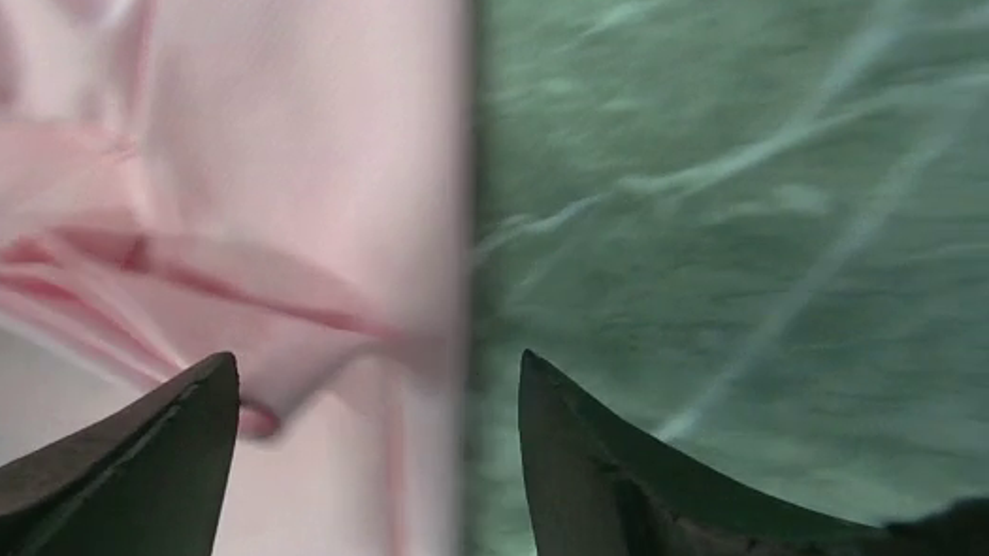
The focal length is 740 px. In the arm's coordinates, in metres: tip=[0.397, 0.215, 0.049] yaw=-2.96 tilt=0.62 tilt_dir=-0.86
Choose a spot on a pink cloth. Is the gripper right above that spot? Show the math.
Pink cloth: pixel (125, 87)
Spot straight below the gripper: (416, 325)
Gap right in the picture: about -0.063 m
Gap up in the picture: about 0.052 m
Picture right, in the arm's axes = (cos(yaw), sin(yaw)) = (cos(-2.96), sin(-2.96)) = (-0.984, -0.181)
Picture up, in the arm's axes = (-sin(yaw), cos(yaw)) = (0.181, -0.984)
Move = gap right * picture right + gap up * picture up = -0.063 * (-0.984, -0.181) + 0.052 * (0.181, -0.984) = (0.071, -0.040) m
New position = tip + move = (0.397, 0.215) + (0.071, -0.040) = (0.468, 0.175) m
Length of the move = sqrt(0.071^2 + (-0.040)^2) = 0.081 m
Lined up (within 0.02 m)? 0.081 >= 0.02, so no
